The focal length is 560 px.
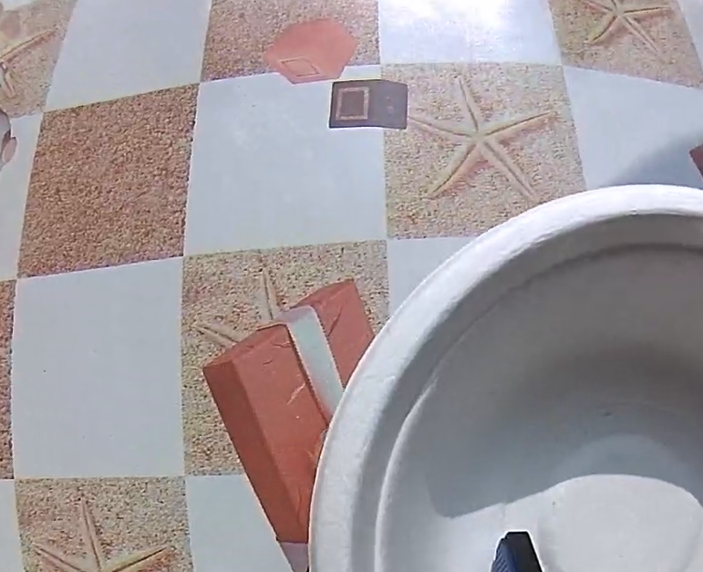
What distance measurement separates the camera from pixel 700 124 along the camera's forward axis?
0.171 m

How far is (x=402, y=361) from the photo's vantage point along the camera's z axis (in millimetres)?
89

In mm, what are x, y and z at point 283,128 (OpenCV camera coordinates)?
(-23, -51, 177)

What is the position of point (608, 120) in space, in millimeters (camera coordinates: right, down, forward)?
(84, -60, 171)

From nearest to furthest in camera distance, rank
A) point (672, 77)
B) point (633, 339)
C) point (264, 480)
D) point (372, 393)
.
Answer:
point (372, 393) < point (633, 339) < point (264, 480) < point (672, 77)

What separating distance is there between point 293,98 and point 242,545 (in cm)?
13.9

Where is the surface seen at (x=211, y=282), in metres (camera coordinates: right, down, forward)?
(-0.042, -0.002, 0.165)

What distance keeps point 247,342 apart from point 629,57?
0.167m

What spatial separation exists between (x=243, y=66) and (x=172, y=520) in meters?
0.149

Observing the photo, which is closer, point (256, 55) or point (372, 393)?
point (372, 393)

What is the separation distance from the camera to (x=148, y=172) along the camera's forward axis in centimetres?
17.6

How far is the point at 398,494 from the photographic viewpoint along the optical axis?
0.094 metres

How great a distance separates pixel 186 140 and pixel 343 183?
0.184 ft

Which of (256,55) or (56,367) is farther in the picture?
(256,55)

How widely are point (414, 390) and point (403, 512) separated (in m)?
0.023

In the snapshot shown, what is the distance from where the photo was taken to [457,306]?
0.302 ft

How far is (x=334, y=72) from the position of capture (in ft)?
0.594

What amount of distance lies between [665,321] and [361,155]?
10.3 centimetres

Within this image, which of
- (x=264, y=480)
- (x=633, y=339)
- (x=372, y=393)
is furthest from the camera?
(x=264, y=480)

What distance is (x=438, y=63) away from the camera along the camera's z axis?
0.180 metres

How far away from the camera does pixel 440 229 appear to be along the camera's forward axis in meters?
0.164

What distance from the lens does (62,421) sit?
15.6 centimetres
